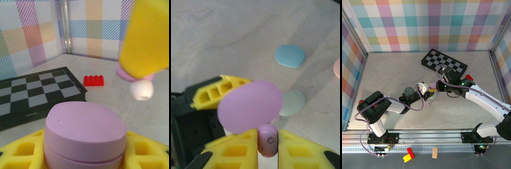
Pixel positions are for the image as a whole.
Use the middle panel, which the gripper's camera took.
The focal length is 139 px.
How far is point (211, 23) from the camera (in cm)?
39.6
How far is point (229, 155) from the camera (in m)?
0.07
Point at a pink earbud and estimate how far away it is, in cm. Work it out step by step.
Position in the image: (267, 145)
Edge pixels: (267, 124), (267, 157)
Size in pixels = 157 - 124 = 33 px
Actual size ≈ 2.0 cm
Depth = focal length · actual size / size in pixels = 139 · 2.0 / 33 = 8.4 cm
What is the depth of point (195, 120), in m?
0.15
